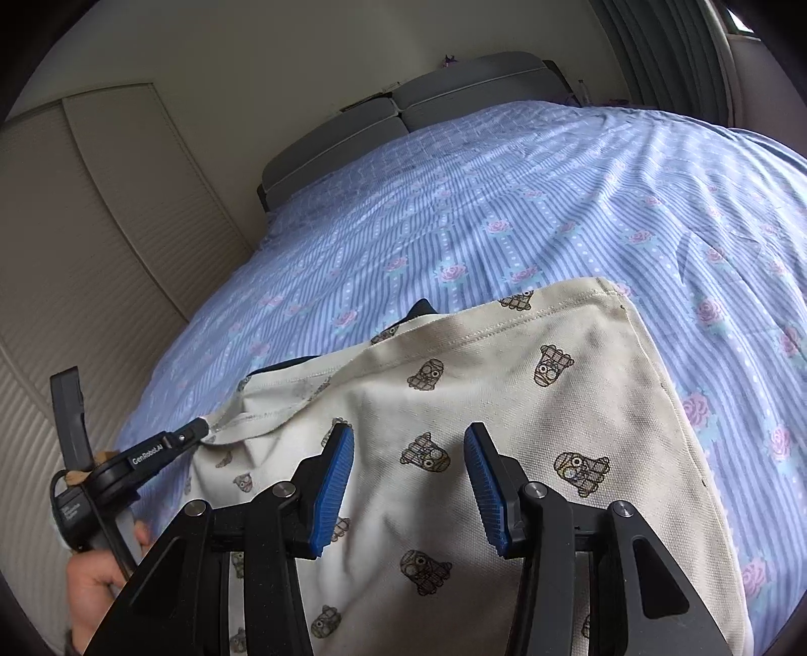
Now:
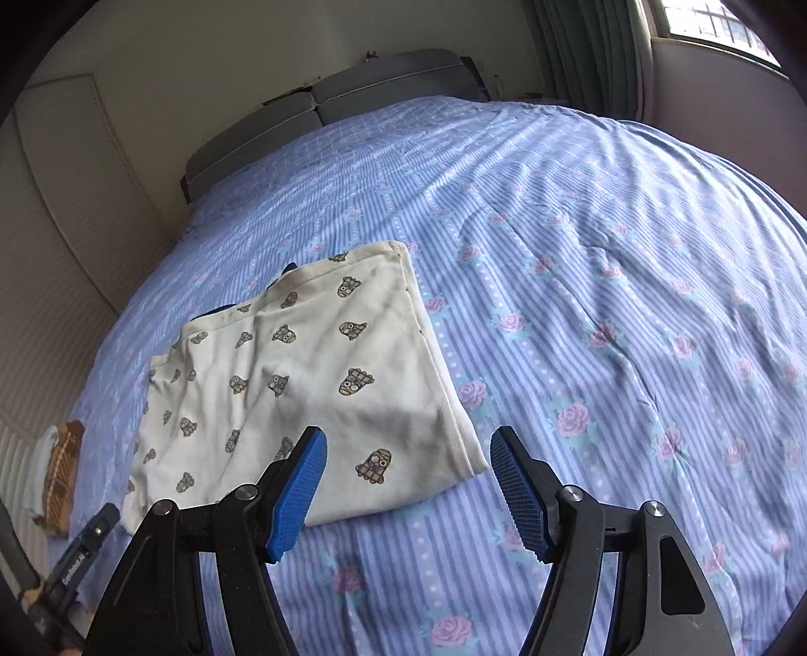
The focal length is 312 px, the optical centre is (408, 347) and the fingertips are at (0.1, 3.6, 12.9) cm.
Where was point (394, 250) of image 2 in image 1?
[611, 296]
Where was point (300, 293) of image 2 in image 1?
[451, 366]
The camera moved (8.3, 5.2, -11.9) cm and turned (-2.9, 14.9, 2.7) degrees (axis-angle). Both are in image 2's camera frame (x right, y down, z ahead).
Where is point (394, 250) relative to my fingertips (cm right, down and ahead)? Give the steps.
Match in image 1: (611, 296)
Lens distortion: too large to triangulate
Depth ≈ 28.6 cm
Right of the camera ≈ -1.4 cm
Down from the camera ≈ -9.3 cm
Offset = (right, down, depth) - fingertips = (-1.4, -9.3, 28.6) - (0.1, 3.6, 12.9) = (-1.5, -12.9, 15.7) cm
If I closed now, would that point be between the fingertips? no
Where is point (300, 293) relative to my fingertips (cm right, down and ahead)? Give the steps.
Match in image 1: (451, 366)
Lens distortion: too large to triangulate
Depth ≈ 28.3 cm
Right of the camera ≈ -10.3 cm
Down from the camera ≈ -5.1 cm
Offset = (right, down, depth) - fingertips = (-10.3, -5.1, 28.3) - (0.1, 3.6, 12.9) = (-10.4, -8.7, 15.4) cm
If I closed now, would that point be between the fingertips? no
